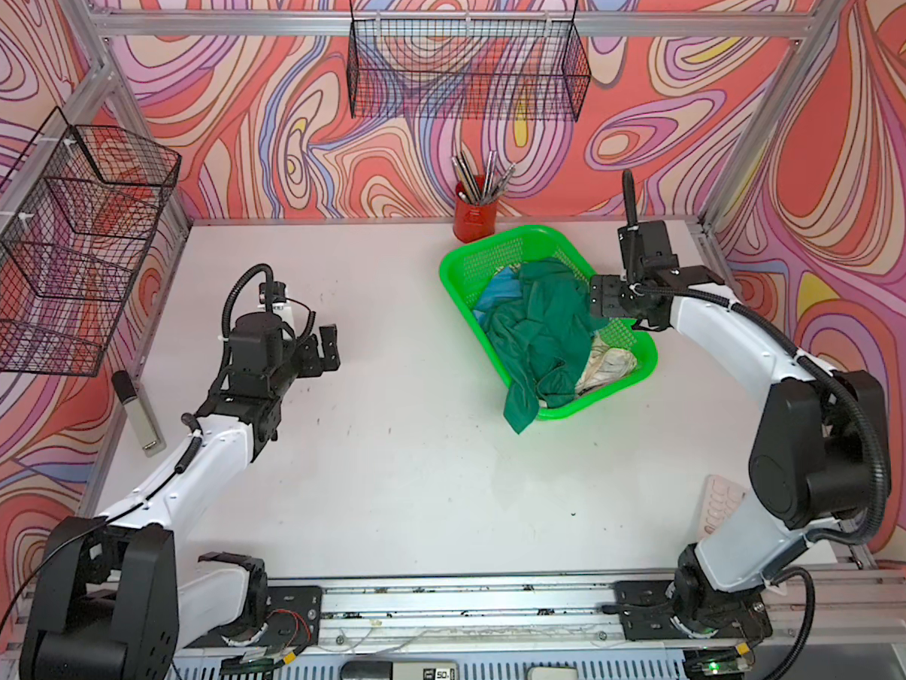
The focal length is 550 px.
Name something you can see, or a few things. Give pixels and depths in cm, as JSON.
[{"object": "metal utensils in cup", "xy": [479, 190], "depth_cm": 118.1}]
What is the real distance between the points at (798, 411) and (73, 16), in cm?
111.3
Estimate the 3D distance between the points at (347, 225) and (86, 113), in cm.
55.7
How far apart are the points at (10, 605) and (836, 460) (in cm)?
67.4
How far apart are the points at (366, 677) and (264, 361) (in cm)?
39.4
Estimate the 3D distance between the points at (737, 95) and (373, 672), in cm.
112.3
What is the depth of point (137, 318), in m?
1.089
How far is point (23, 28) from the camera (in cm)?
78.9
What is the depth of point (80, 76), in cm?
91.8
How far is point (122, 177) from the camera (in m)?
1.021
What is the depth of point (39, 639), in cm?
40.7
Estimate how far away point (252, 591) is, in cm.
65.6
